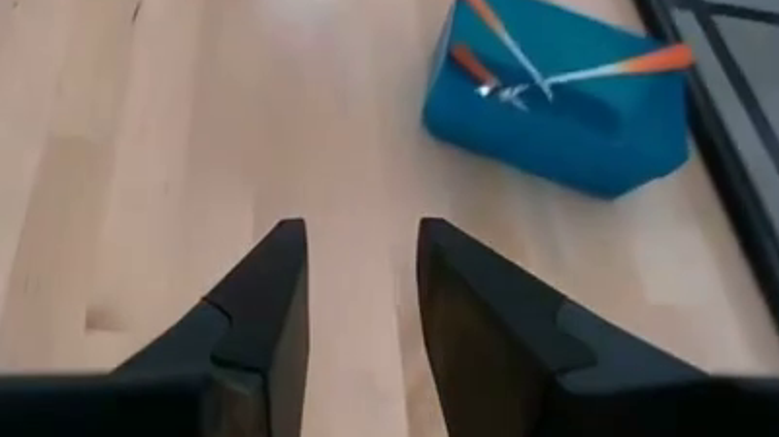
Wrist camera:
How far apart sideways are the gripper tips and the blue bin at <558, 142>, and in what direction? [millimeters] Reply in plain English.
Centering the tool tip on the blue bin at <558, 142> calls for a sideways translation of 172 mm to the right.
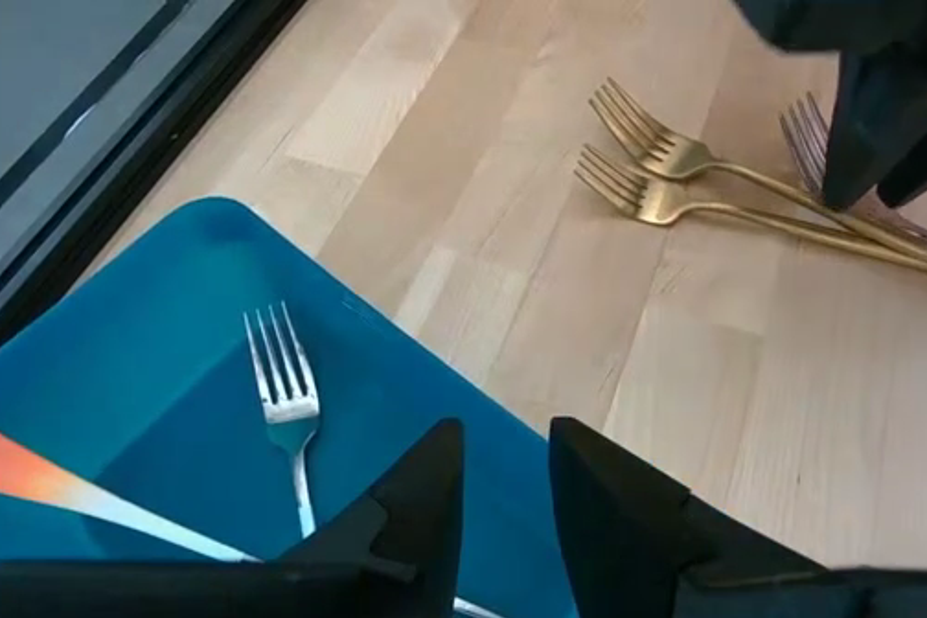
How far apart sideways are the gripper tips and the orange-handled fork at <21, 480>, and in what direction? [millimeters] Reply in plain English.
Centering the tool tip on the orange-handled fork at <21, 480> calls for a sideways translation of 134 mm to the left.
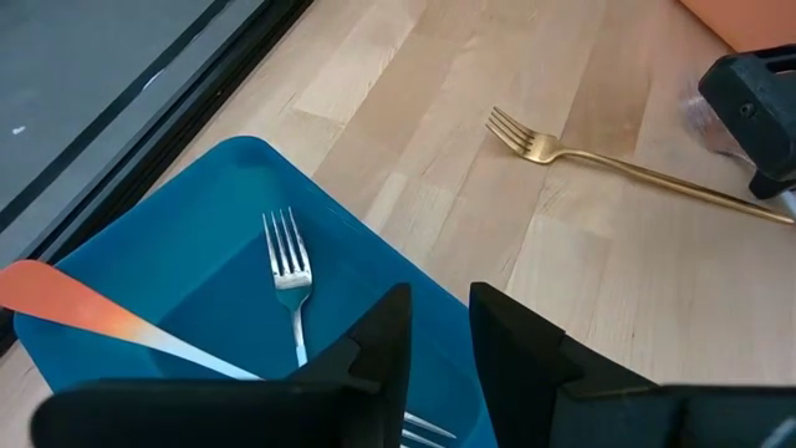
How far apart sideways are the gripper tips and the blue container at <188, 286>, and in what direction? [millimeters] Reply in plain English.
Centering the tool tip on the blue container at <188, 286> calls for a sideways translation of 134 mm to the left.
